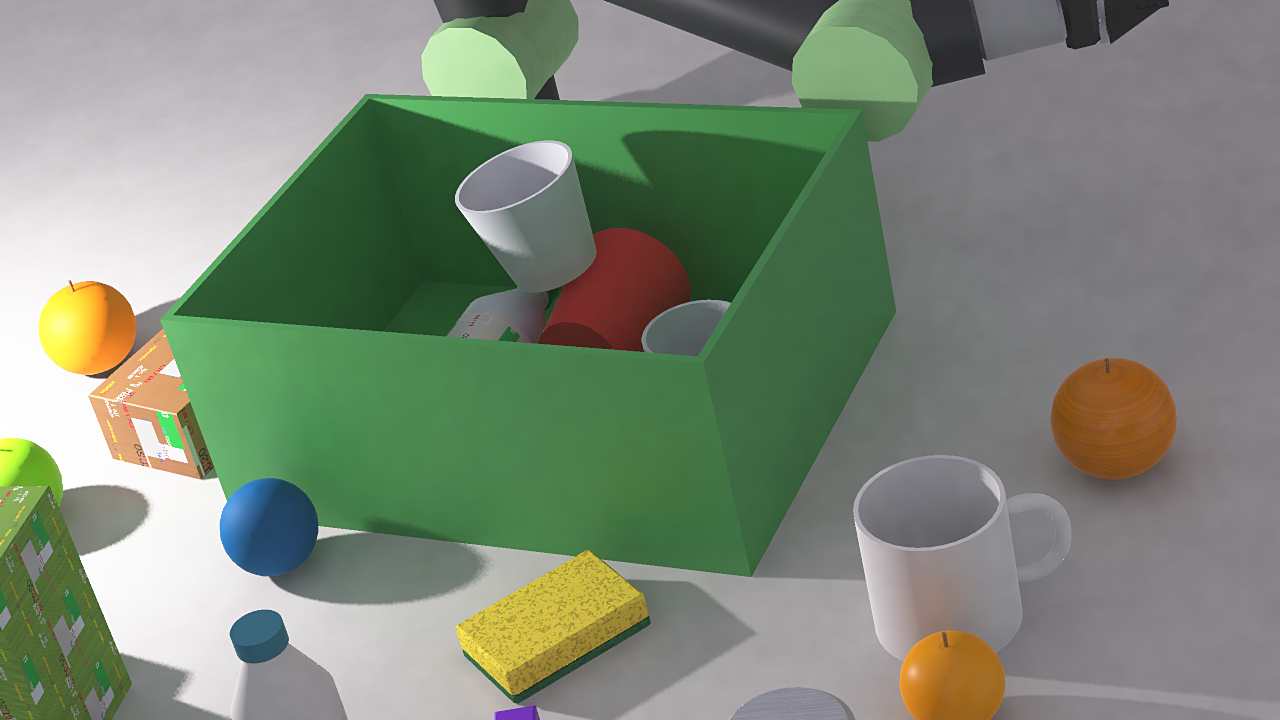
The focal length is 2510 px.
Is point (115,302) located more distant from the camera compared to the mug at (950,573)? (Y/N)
Y

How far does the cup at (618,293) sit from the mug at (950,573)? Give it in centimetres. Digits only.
40

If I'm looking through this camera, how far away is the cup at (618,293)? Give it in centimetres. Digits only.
178

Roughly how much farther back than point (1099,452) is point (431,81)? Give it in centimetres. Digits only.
43

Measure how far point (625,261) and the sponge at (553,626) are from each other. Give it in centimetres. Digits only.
33

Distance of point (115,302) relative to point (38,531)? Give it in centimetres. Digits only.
44

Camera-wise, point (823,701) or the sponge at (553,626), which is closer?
point (823,701)

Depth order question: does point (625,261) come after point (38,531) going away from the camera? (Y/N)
Y

